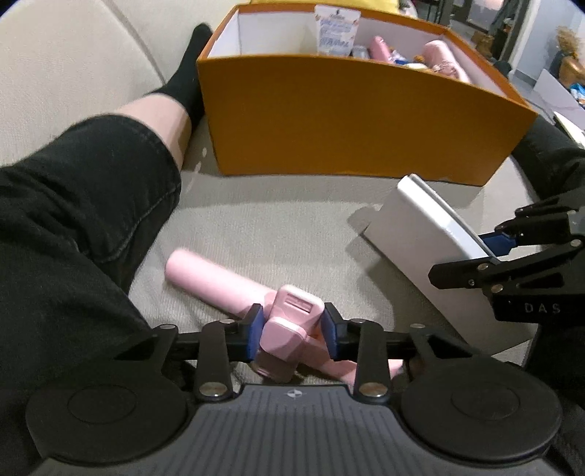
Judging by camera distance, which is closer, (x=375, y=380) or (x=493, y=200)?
(x=375, y=380)

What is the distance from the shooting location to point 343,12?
239 millimetres

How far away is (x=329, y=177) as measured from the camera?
0.24 meters

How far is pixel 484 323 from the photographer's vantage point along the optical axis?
15.1 centimetres

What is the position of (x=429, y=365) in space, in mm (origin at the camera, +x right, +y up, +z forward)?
(38, -34, 65)

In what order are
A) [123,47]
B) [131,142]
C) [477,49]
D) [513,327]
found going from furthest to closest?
[477,49] > [123,47] > [131,142] > [513,327]

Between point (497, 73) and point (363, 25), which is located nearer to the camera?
point (497, 73)

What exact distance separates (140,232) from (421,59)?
1.223 ft

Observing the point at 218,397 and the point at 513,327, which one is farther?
the point at 513,327

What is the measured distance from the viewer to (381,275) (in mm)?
203

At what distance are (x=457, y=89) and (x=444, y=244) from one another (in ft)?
0.39

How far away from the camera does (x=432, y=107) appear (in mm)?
171

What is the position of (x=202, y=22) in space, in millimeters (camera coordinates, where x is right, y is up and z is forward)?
(-180, 425, 370)

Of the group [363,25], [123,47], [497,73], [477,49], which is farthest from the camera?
[477,49]

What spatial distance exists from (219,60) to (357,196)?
16.1 cm

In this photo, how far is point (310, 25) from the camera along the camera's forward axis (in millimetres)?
274

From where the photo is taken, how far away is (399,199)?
16.8 centimetres

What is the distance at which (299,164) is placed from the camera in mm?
230

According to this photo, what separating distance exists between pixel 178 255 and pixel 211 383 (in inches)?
5.48

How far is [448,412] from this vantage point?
4.6cm

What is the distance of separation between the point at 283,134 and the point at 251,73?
0.194 feet

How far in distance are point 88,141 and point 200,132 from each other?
0.528ft

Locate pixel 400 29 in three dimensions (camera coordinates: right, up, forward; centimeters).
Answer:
(14.4, 29.6, 26.7)
